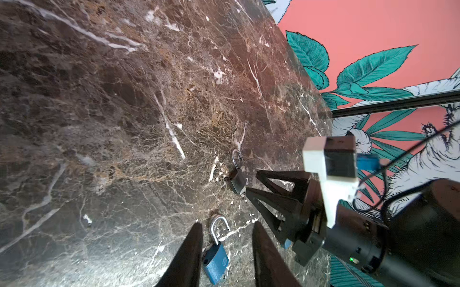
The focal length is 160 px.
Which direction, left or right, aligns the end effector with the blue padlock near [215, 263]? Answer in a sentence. In the photo, the blue padlock near [215, 263] is found to the left of the gripper.
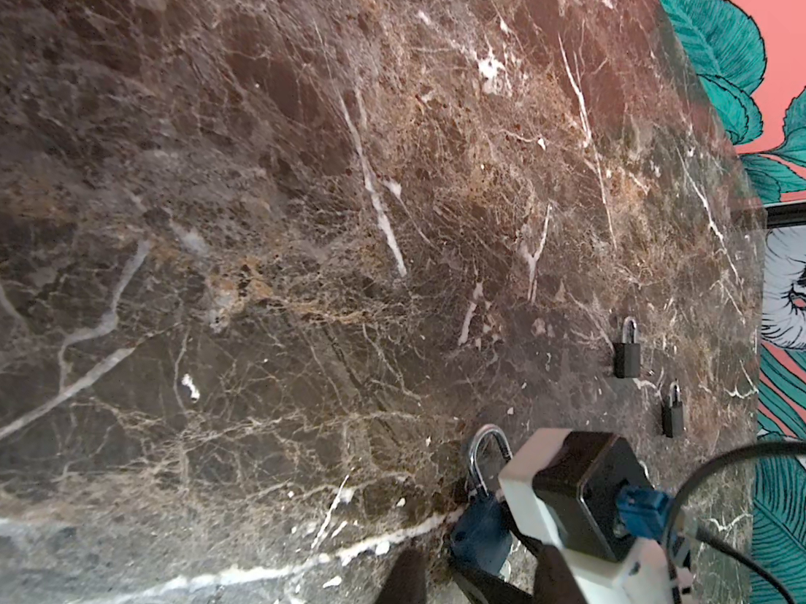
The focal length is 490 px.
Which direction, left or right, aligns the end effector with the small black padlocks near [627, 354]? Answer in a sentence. In the photo, the small black padlocks near [627, 354] is found to the right of the gripper.
